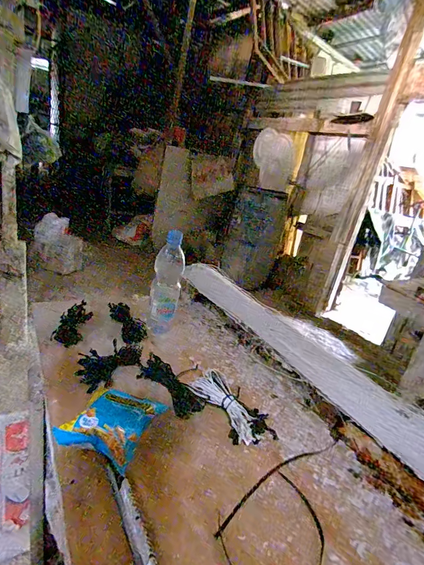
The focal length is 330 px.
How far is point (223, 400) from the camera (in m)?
0.51
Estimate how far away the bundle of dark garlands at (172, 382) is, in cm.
59.1
